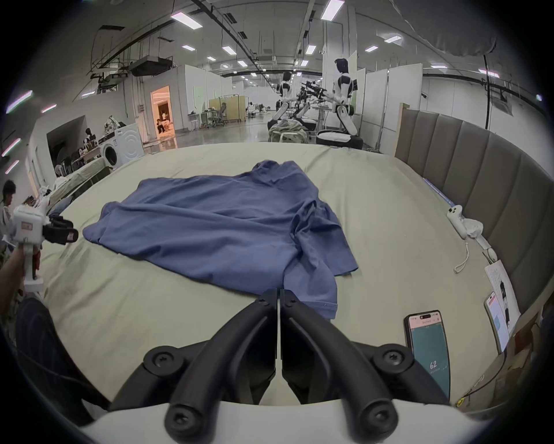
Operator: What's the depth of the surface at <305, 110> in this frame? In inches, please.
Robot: 161.1
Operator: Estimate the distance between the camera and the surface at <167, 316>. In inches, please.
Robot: 6.4
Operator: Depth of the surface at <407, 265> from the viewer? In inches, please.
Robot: 8.8
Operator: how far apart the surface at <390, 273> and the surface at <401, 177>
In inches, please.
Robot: 21.2
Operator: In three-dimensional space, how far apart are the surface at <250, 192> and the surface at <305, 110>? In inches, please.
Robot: 196.2
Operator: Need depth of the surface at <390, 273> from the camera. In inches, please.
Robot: 8.5
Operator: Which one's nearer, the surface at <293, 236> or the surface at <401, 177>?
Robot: surface at <293, 236>
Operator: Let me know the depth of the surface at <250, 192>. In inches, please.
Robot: 14.9
